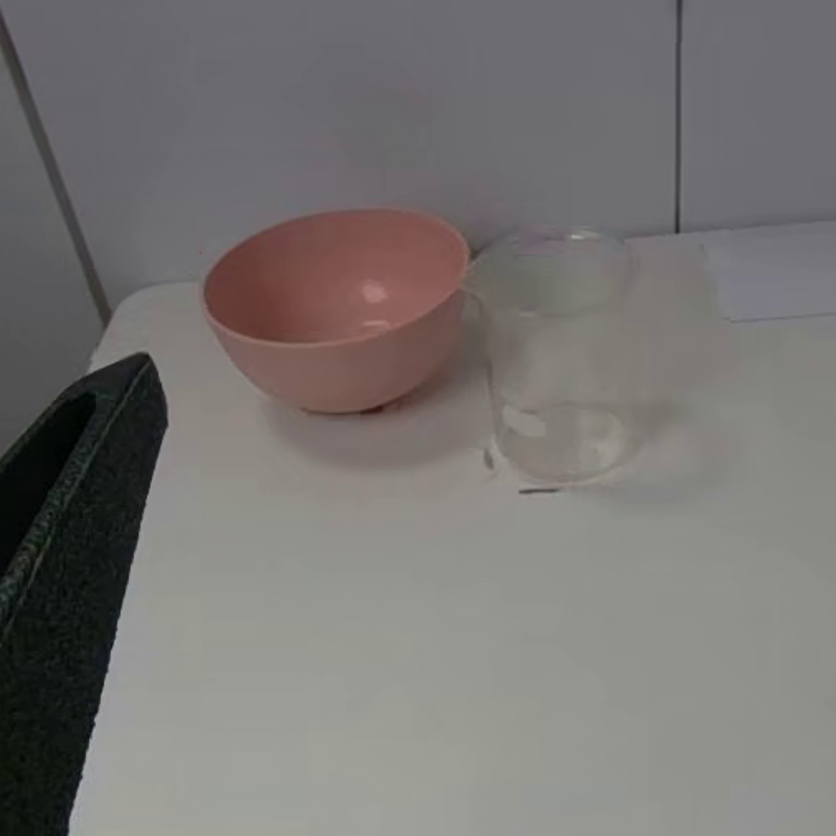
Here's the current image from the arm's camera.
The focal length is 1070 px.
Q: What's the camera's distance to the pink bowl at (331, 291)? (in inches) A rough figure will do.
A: Around 25 inches.
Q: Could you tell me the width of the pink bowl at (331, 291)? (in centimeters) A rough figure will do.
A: 14 centimeters wide.
